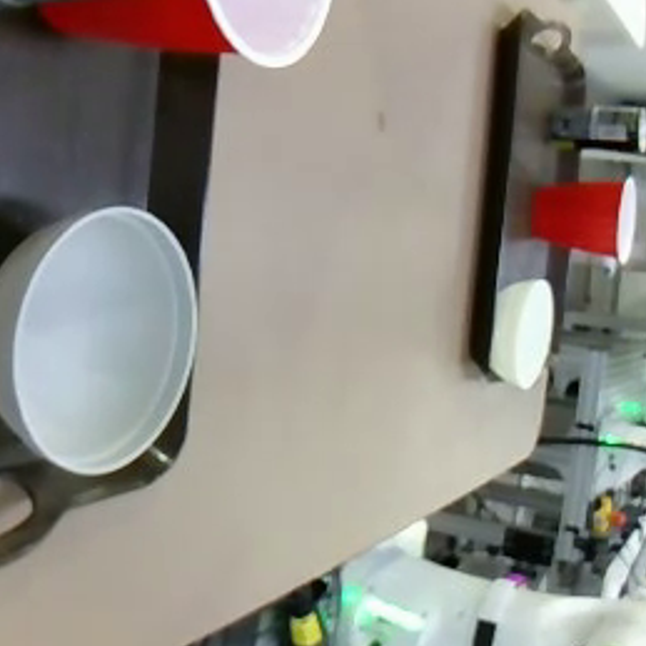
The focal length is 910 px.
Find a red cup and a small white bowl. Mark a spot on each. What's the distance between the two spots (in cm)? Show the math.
Red cup: at (587, 218), depth ≈ 96.5 cm
Small white bowl: at (522, 325), depth ≈ 90.6 cm
Difference in the image plane ≈ 15.3 cm
Depth difference = 96.5 - 90.6 = 5.9 cm
Total distance = √(difference in the image plane² + depth difference²) = √(15.3² + 5.9²) = 16.4 cm
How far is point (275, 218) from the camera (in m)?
0.571
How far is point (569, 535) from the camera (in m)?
2.447
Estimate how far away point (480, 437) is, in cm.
100.3
